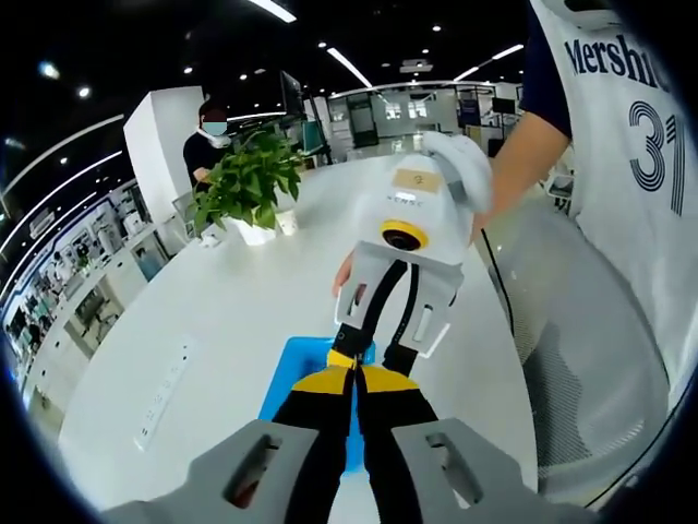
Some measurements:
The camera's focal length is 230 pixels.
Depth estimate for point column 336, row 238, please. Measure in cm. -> Maybe 63 cm.
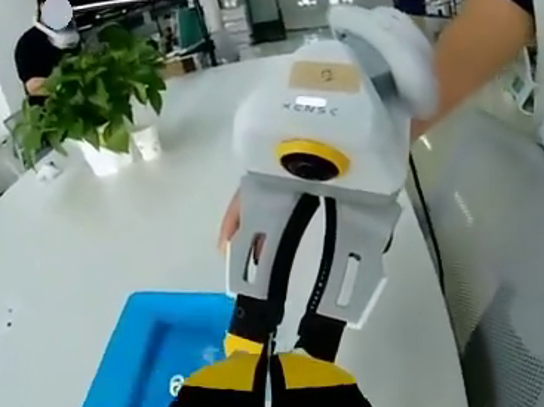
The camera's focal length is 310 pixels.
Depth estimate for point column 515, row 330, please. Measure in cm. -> Maybe 21 cm.
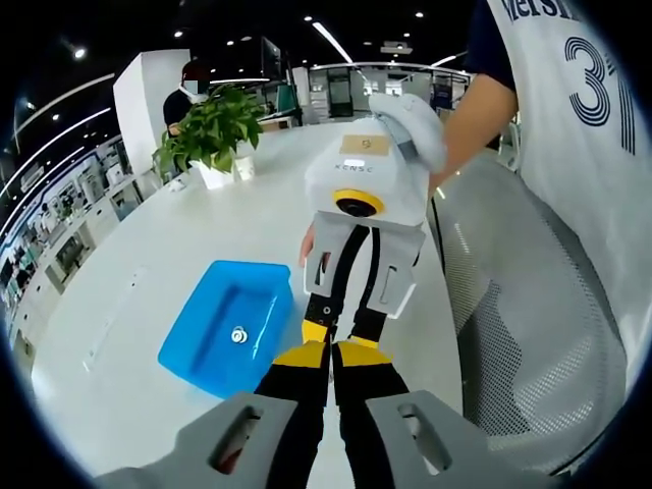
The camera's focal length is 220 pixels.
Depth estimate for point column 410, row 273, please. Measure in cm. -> Maybe 14 cm.
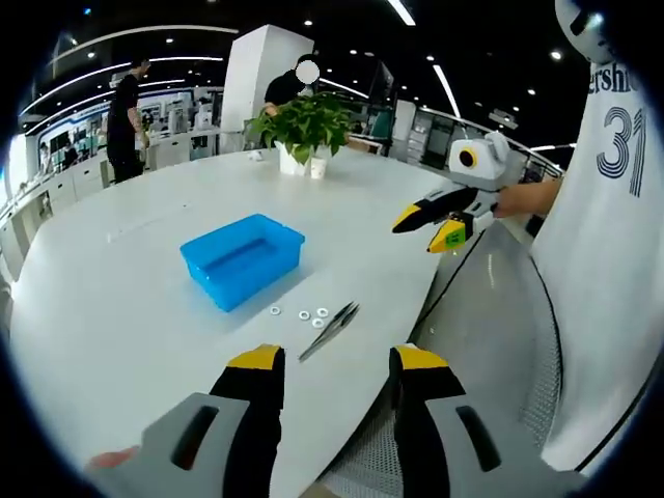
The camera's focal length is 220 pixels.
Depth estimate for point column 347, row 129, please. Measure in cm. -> Maybe 71 cm.
